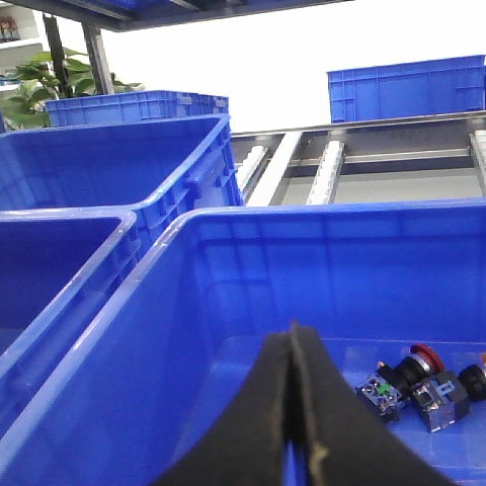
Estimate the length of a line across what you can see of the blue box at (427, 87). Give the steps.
Actual size ≈ 41.7 cm
Edge pixels: (330, 97), (483, 82)
Apparent size = sqrt((483 - 330)^2 + (97 - 82)^2) = 154 px
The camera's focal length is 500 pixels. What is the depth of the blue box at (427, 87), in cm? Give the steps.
Distance from the camera = focal length * actual size / apparent size = 500 * 41.7 / 154 = 135.4 cm
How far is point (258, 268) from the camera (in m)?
0.51
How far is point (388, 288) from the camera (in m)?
0.49
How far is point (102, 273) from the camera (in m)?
0.44
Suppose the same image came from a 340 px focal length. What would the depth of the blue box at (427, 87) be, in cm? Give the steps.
Distance from the camera = focal length * actual size / apparent size = 340 * 41.7 / 154 = 92.1 cm
